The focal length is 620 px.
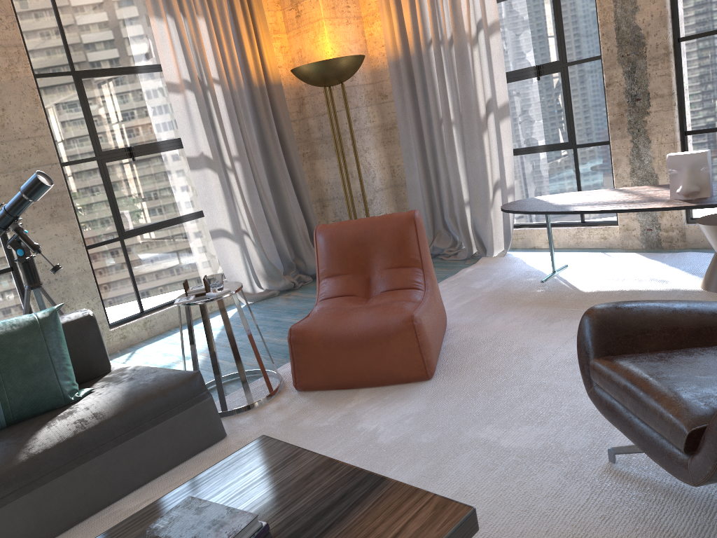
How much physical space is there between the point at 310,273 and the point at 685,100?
3.24 metres

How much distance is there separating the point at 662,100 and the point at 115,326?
14.1 ft

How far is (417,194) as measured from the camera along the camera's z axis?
18.8ft

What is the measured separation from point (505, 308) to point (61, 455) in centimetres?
262

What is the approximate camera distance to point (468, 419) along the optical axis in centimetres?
267

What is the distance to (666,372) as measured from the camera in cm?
183

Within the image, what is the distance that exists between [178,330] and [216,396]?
163 cm

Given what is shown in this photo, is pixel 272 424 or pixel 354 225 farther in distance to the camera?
pixel 354 225

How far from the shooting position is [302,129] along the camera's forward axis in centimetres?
602

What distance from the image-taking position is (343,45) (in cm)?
566

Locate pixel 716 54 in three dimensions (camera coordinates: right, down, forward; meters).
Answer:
(2.34, -1.40, 4.06)

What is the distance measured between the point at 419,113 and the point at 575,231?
171 centimetres

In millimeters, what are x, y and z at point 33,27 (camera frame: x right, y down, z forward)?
(-2273, -1686, 4339)

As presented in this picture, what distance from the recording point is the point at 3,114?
4.15m

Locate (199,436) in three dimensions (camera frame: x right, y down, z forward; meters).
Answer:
(-0.73, 0.77, 2.85)

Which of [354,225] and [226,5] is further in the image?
[226,5]

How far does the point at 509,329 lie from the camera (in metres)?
3.58

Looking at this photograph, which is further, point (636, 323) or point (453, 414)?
point (453, 414)

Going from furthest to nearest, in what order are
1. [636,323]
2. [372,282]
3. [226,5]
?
[226,5] → [372,282] → [636,323]

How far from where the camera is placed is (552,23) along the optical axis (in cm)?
472

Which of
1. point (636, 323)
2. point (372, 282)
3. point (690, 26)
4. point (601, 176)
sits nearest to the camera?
point (636, 323)

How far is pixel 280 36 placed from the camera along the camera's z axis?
580 cm

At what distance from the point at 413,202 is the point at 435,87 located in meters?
1.06
